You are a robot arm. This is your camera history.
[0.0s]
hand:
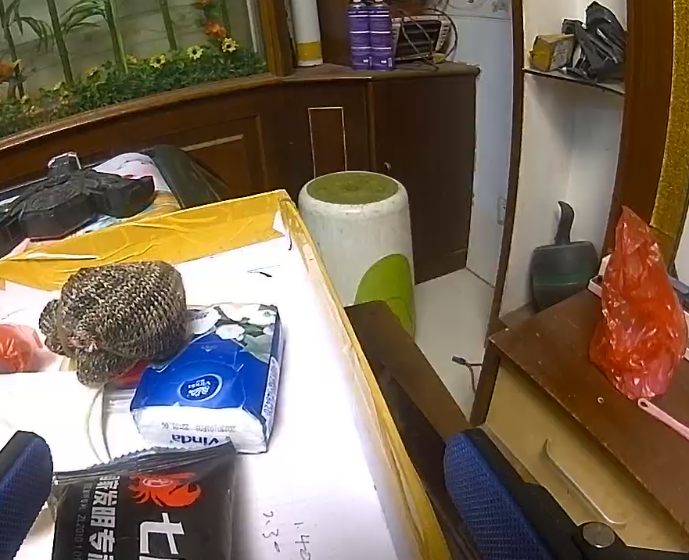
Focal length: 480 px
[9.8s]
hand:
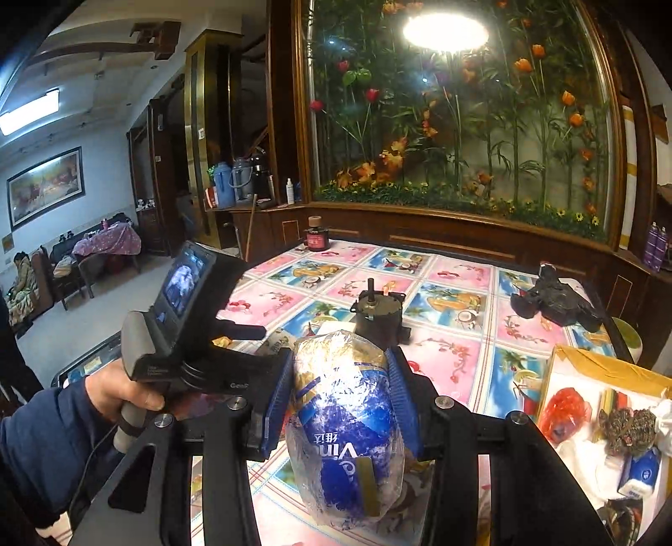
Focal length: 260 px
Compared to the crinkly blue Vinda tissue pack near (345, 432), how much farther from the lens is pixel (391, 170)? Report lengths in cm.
115.6 cm
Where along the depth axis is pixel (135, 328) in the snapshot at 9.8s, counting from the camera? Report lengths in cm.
15.2 cm
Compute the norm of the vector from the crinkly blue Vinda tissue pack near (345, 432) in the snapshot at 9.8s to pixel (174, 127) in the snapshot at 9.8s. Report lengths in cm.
419.5 cm
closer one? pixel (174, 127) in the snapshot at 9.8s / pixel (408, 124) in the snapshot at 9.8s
pixel (408, 124) in the snapshot at 9.8s
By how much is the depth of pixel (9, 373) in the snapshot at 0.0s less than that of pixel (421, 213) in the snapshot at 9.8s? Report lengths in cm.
99.2 cm
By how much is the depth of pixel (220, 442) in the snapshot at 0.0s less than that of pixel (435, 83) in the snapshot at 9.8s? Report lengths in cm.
72.4 cm
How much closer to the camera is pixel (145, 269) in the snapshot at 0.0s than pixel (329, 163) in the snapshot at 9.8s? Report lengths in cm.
126.7 cm
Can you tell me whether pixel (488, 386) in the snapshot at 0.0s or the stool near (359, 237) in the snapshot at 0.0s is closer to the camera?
pixel (488, 386) in the snapshot at 0.0s
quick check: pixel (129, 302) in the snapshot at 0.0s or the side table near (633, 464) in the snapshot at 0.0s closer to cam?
pixel (129, 302) in the snapshot at 0.0s
